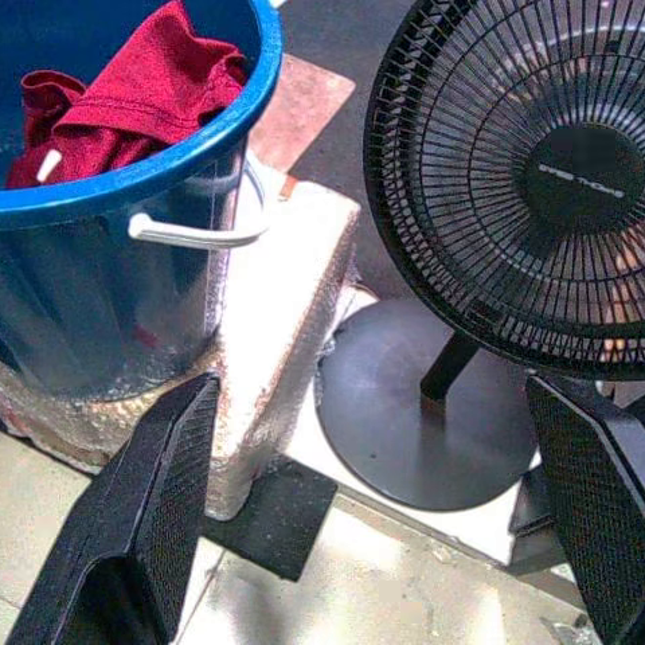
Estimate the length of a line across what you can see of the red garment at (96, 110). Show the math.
Actual size ≈ 17.0 cm
Edges: (25, 147), (227, 44)
Apparent size = sqrt((227 - 25)^2 + (147 - 44)^2) = 227 px
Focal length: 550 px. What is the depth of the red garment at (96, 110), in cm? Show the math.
Depth = focal length * actual size / apparent size = 550 * 17.0 / 227 = 41.2 cm
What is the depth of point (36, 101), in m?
0.381
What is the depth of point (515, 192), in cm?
41.6
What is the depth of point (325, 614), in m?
0.698
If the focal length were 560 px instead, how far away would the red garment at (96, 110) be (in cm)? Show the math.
Depth = focal length * actual size / apparent size = 560 * 17.0 / 227 = 41.9 cm
